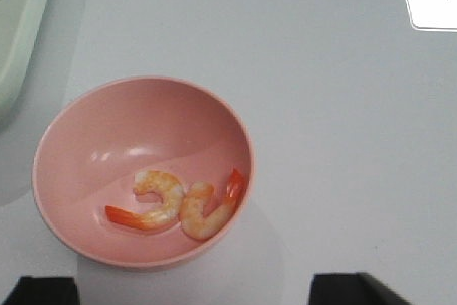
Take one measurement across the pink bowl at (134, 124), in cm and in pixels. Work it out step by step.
Physical span ≈ 13.1 cm
Edge pixels: (33, 172), (252, 172)
Span in the image = 252 − 33 = 219 px
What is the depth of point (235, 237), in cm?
33.8
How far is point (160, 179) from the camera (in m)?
0.345
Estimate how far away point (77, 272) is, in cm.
33.0
